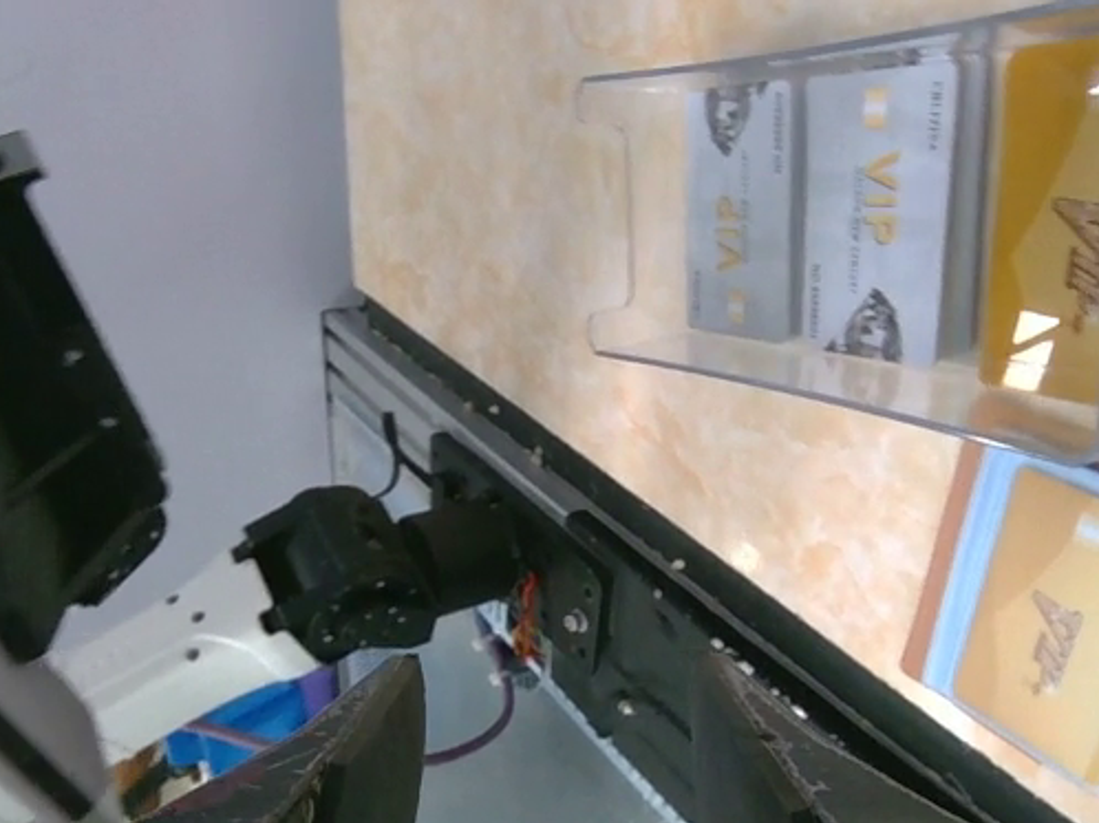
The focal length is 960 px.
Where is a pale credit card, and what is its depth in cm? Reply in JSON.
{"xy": [742, 115], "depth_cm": 32.5}
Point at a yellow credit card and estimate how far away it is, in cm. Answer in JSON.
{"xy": [1093, 568], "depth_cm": 26.9}
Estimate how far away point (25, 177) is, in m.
0.229
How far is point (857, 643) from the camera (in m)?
0.369
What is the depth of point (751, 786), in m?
0.100
